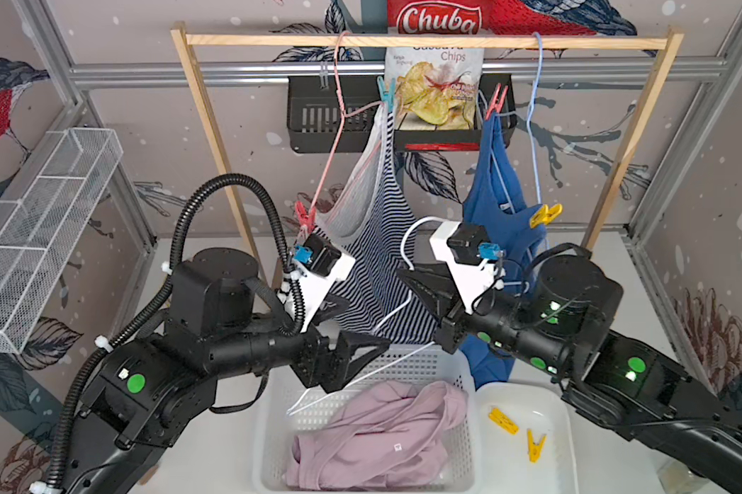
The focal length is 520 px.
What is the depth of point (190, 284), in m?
0.424
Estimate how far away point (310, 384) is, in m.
0.523
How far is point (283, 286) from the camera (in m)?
0.491
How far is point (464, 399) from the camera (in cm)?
84.3
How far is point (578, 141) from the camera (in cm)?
113.4
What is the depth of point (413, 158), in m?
1.159
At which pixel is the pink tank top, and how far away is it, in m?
(395, 431), 0.861 m
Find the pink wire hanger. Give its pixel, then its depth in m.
(341, 120), 0.697 m
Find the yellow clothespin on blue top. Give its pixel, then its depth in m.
(545, 217), 0.642 m
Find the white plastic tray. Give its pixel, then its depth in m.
(523, 432), 0.918 m
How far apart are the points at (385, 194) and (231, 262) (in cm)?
52.6
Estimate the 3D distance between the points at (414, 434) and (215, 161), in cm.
53.7
